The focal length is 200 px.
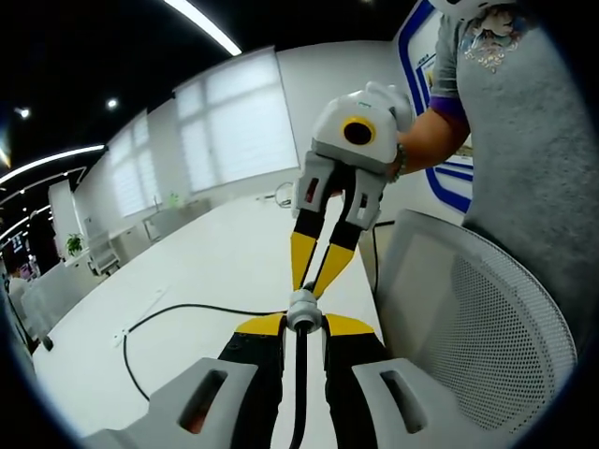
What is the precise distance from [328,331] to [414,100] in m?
2.798

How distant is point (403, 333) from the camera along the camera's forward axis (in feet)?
0.814

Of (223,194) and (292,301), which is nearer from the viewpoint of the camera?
(292,301)

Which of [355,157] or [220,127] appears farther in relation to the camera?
[220,127]

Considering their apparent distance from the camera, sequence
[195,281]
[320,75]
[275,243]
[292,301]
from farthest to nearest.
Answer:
[320,75]
[275,243]
[195,281]
[292,301]

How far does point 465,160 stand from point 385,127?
1901 mm

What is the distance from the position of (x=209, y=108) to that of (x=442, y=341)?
3201mm

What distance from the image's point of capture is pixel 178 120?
237.0 cm

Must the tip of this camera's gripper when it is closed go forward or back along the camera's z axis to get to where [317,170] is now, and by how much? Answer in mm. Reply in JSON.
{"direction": "forward", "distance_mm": 67}

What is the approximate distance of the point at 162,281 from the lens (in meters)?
0.556

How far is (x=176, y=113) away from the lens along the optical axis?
2334 mm

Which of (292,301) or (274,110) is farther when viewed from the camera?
(274,110)

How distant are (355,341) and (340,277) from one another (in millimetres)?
370

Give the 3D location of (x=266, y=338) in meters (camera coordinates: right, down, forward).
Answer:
(-0.017, 0.051, 0.080)

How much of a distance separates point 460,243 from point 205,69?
3.469 meters

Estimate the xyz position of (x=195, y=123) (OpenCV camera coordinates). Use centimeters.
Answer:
(-161.5, -154.5, 237.2)

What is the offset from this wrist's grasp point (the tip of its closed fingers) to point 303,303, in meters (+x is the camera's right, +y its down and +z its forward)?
(-0.003, -0.009, 0.005)

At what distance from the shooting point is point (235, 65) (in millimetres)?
2009

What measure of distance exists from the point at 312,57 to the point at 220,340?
114.62 inches

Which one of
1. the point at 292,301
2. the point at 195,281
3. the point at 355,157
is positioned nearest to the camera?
the point at 292,301

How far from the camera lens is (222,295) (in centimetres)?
44.5

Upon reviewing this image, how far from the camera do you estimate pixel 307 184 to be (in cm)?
17.9

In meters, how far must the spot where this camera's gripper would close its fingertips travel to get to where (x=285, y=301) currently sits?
0.296

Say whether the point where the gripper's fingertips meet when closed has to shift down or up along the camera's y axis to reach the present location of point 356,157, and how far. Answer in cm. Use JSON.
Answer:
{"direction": "up", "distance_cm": 12.2}

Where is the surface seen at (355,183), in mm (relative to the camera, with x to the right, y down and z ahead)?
(50, -40, 179)

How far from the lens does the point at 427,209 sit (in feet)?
7.541

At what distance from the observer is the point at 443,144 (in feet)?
0.848
